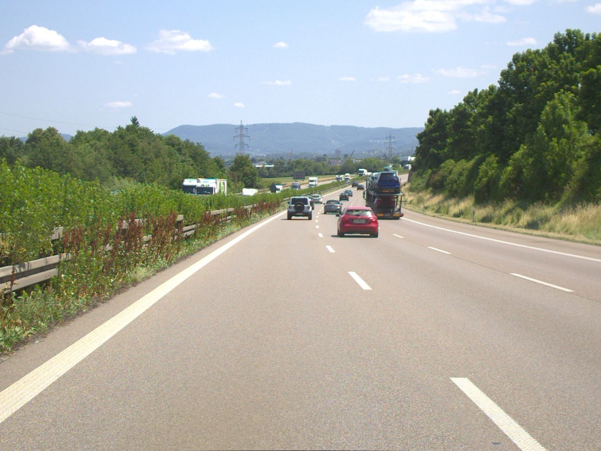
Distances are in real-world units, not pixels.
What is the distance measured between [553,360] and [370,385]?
8.60 feet

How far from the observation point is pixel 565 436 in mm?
8556

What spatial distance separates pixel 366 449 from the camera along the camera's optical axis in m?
8.08

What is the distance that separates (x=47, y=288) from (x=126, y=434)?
9.29 metres

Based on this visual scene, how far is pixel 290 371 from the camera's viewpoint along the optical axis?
463 inches

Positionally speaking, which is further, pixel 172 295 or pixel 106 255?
pixel 172 295

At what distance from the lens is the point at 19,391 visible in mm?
10293

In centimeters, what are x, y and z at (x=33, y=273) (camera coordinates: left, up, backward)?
(350, -62, -1686)

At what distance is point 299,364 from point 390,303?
296 inches

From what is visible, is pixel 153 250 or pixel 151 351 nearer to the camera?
pixel 151 351

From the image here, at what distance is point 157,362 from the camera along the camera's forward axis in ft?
40.8

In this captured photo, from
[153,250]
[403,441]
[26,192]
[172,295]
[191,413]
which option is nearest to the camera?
[403,441]

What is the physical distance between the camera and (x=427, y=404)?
9872mm

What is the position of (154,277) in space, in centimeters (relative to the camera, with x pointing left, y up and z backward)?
(280, -99, -2458)

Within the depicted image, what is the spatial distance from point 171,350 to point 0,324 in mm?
1755

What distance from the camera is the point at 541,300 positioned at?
20907mm

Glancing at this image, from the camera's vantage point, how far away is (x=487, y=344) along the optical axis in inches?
560

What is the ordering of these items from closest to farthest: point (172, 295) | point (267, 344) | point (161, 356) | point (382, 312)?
1. point (161, 356)
2. point (267, 344)
3. point (382, 312)
4. point (172, 295)

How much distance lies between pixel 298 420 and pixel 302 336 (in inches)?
229

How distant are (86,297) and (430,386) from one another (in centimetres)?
789

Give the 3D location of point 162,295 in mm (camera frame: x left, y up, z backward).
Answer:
(2209, -1123, -20650)

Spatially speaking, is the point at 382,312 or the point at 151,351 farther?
the point at 382,312

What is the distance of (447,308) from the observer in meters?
18.9
